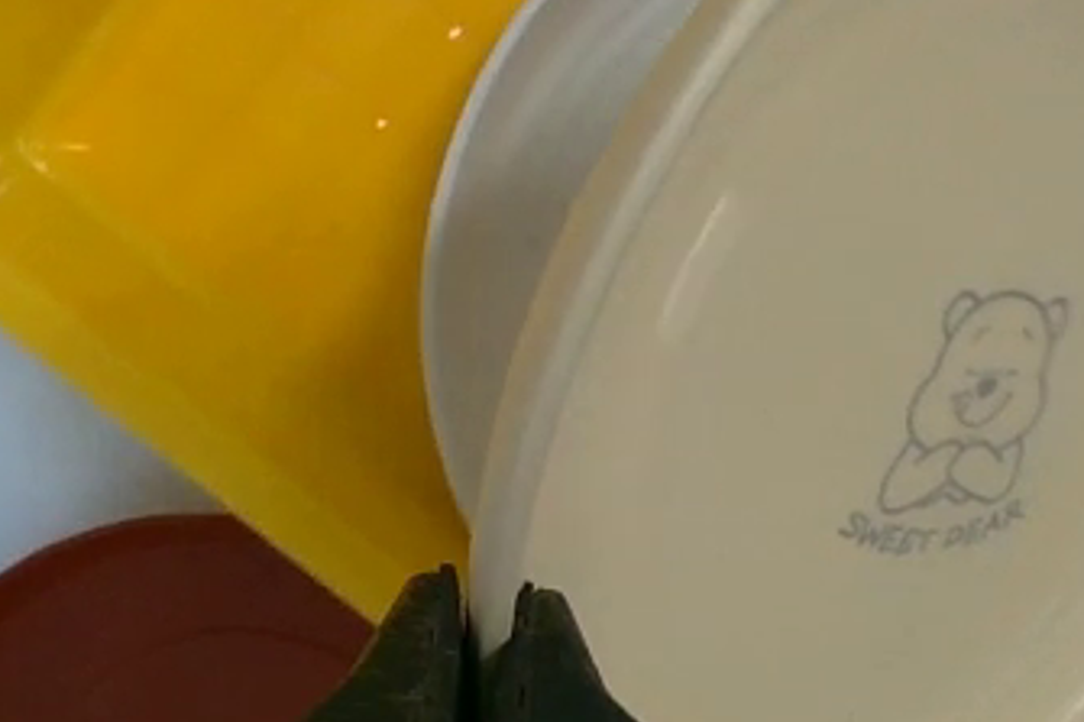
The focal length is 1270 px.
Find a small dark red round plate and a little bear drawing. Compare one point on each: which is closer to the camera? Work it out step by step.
Small dark red round plate: at (140, 658), depth ≈ 30.1 cm
Little bear drawing: at (982, 399), depth ≈ 16.6 cm
Comparison: 16.6 < 30.1
Answer: little bear drawing
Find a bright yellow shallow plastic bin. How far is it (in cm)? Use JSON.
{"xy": [147, 76], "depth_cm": 27.5}
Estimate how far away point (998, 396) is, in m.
0.167
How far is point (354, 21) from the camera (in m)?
0.274
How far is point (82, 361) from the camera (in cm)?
23.1
